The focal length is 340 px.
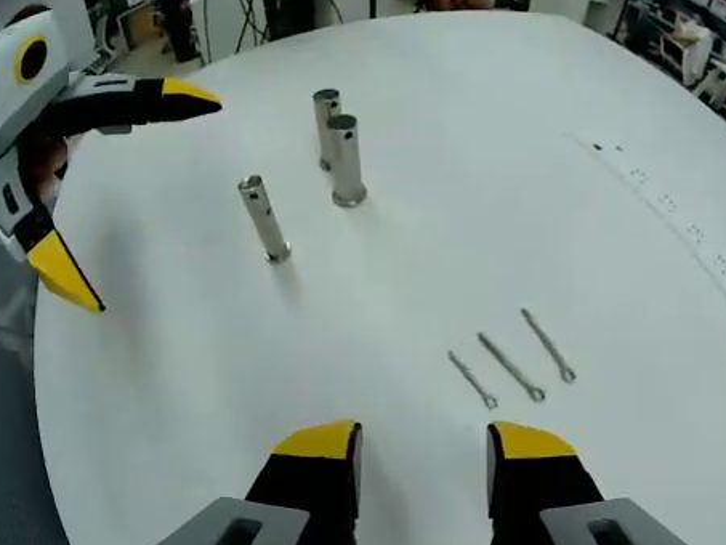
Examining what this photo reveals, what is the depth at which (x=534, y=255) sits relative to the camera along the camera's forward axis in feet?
0.68

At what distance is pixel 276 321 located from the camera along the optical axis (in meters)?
0.20

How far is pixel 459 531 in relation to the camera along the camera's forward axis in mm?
125

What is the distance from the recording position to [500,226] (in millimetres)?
221

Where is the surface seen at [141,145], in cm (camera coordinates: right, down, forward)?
(-27.4, -15.1, 32.8)

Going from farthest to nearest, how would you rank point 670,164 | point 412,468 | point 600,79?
1. point 600,79
2. point 670,164
3. point 412,468

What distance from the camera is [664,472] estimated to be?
11.5cm

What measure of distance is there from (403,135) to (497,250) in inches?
5.55

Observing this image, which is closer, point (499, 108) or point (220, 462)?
point (220, 462)

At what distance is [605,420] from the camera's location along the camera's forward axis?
143 millimetres

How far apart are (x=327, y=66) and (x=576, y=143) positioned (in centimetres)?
31.4

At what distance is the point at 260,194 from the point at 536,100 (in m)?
0.33

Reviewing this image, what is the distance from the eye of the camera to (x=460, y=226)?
223 millimetres

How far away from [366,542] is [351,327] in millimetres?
118

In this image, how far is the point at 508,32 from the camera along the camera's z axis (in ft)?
1.56

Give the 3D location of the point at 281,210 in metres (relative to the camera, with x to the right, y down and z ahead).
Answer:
(-0.061, -0.045, 0.242)

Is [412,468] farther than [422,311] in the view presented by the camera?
No

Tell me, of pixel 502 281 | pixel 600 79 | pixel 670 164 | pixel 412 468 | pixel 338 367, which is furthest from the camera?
pixel 600 79

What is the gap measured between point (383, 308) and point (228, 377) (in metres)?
0.10

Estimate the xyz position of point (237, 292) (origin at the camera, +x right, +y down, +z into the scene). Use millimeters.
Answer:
(-80, 13, 207)

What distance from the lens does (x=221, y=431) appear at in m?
0.16

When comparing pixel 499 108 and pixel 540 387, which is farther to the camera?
pixel 499 108

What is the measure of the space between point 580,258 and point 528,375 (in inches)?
3.89
